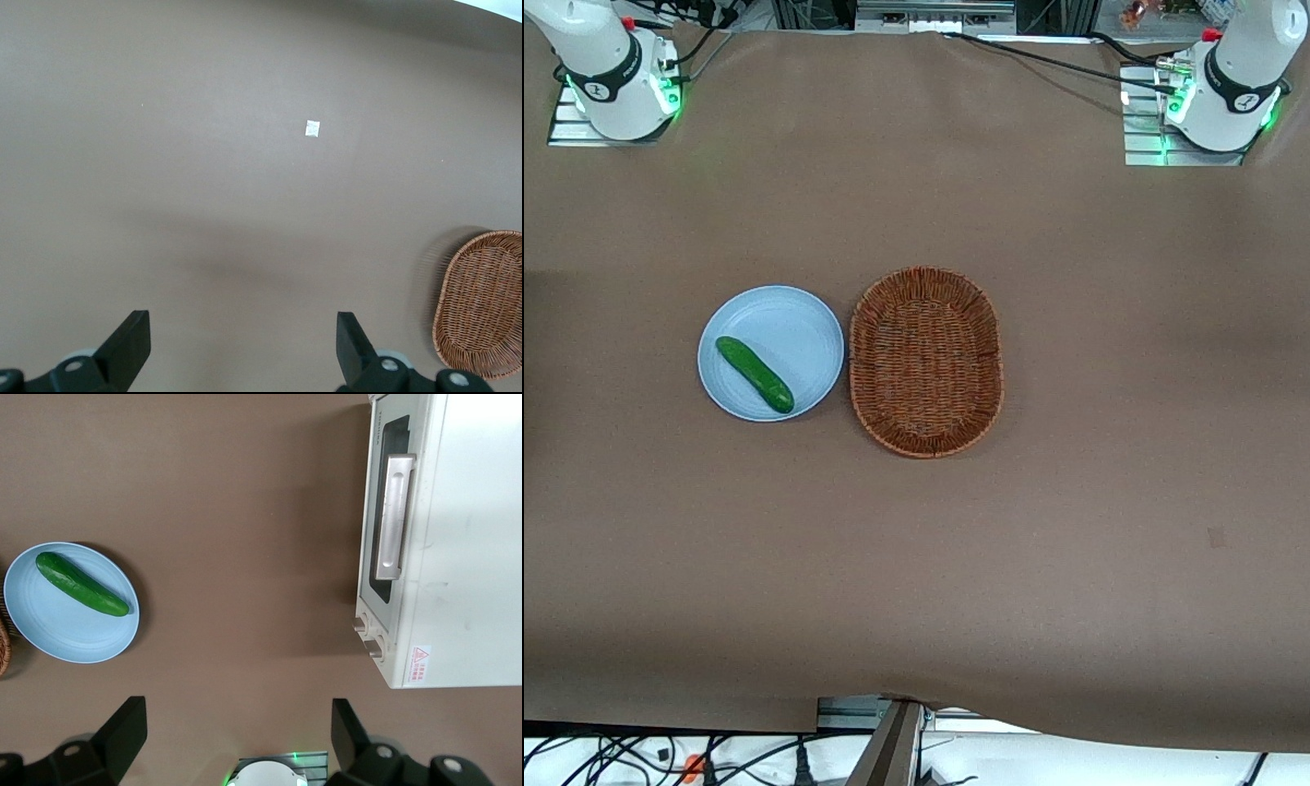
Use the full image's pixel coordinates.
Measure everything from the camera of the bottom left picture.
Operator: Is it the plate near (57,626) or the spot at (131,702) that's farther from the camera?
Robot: The plate near (57,626).
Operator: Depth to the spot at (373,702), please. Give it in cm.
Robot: 66 cm.
